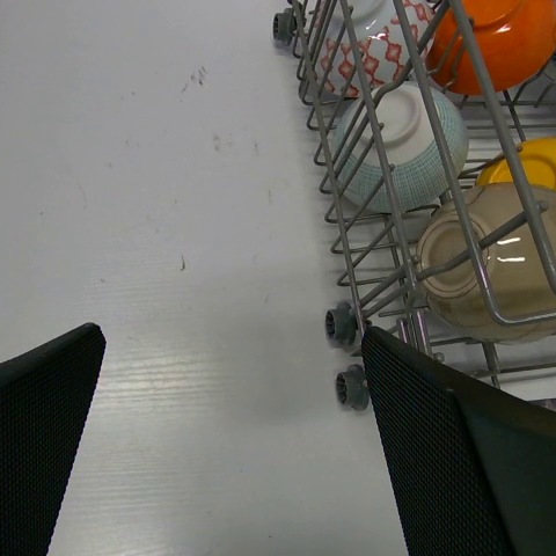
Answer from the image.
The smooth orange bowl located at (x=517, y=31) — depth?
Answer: approximately 38.1 cm
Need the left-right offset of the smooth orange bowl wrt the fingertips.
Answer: 23.0 cm to the right
